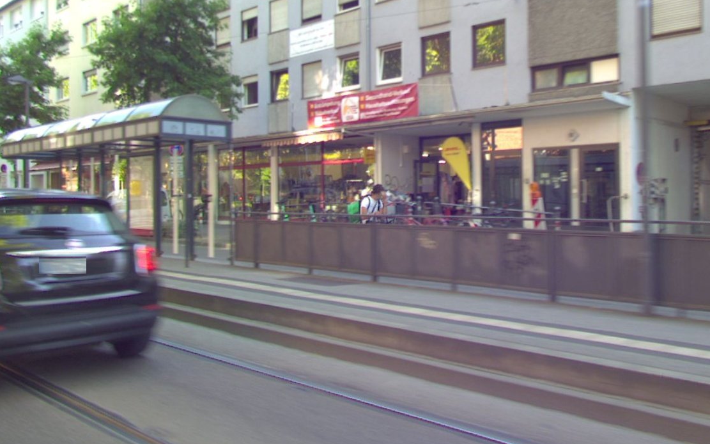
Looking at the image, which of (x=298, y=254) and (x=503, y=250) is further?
(x=298, y=254)

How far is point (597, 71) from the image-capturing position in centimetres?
1608

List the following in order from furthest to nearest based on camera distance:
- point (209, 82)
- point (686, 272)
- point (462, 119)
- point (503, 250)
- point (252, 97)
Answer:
point (252, 97) → point (209, 82) → point (462, 119) → point (503, 250) → point (686, 272)

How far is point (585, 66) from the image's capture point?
1639 centimetres

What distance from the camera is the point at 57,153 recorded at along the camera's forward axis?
47.8 ft

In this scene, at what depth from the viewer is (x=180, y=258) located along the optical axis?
5261 mm

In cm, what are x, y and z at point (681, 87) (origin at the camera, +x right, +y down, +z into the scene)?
(803, -321, 1503)

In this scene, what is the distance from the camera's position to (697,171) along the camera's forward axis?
60.6 ft

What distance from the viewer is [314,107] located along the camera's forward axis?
21.8 metres

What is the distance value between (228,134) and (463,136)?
454 inches

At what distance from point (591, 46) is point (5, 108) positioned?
29777mm

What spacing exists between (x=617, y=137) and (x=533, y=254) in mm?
9692

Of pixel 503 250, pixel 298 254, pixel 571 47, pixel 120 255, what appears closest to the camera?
pixel 120 255

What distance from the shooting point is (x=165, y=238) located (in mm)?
5346

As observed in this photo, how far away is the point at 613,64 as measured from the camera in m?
15.7

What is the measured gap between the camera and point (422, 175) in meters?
25.3

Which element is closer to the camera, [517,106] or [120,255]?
[120,255]

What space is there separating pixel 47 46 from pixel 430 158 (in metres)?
23.5

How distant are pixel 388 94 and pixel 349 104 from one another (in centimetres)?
175

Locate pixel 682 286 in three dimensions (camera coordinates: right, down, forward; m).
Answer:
(3.30, 0.64, 6.24)

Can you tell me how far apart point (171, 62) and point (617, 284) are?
18387 millimetres

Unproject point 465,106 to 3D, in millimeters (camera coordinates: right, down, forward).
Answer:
(3346, -3374, 18877)

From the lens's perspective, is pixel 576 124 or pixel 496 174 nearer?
pixel 576 124
